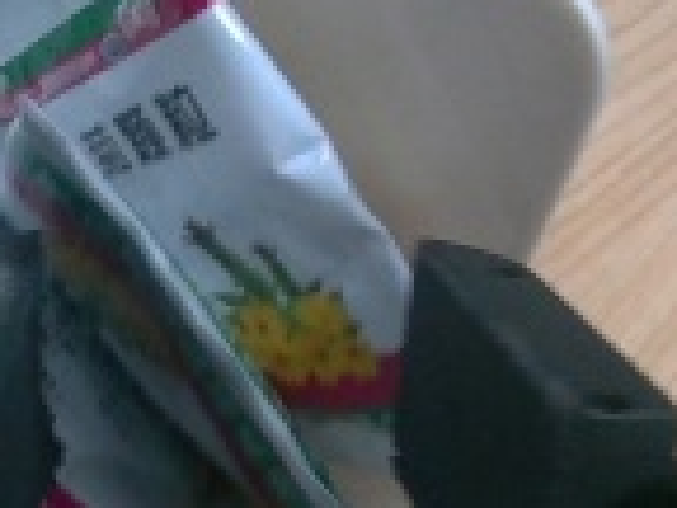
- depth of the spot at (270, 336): 113 mm
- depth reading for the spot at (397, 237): 118 mm
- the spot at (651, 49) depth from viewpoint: 273 mm
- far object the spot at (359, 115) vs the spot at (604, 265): the spot at (604, 265)
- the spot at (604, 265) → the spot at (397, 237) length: 120 mm
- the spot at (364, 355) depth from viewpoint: 107 mm
